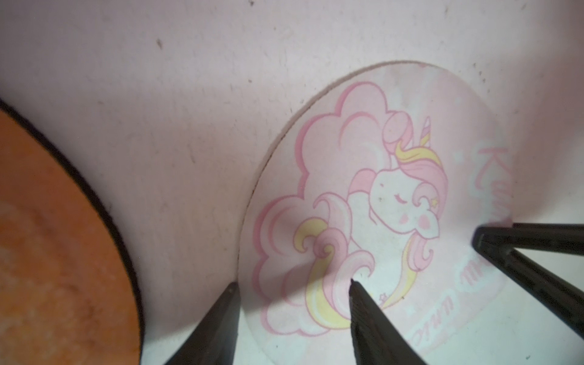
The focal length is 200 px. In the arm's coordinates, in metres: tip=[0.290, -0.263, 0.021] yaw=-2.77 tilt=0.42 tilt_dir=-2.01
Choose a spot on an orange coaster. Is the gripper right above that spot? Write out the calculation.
Orange coaster: at (71, 314)
Spot straight below the gripper: (288, 287)
Offset right in the image ≈ -0.081 m
Offset up in the image ≈ 0.009 m (as if seen from straight overhead; perspective puts the point's pixel below the landing spot)
Image right, in the arm's axes = (cos(yaw), sin(yaw)) = (cos(-2.77), sin(-2.77)) = (-0.932, -0.363)
Image up, in the arm's axes = (-sin(yaw), cos(yaw)) = (0.363, -0.932)
Move = offset right · image right + offset up · image up = -0.081 · (-0.932, -0.363) + 0.009 · (0.363, -0.932) = (0.079, 0.021) m
New position = tip + move = (0.290, -0.263) + (0.079, 0.021) = (0.369, -0.242) m
Distance to move = √(0.079² + 0.021²) = 0.082 m
Lined up (within 0.02 m)? 0.082 ≥ 0.02, so no
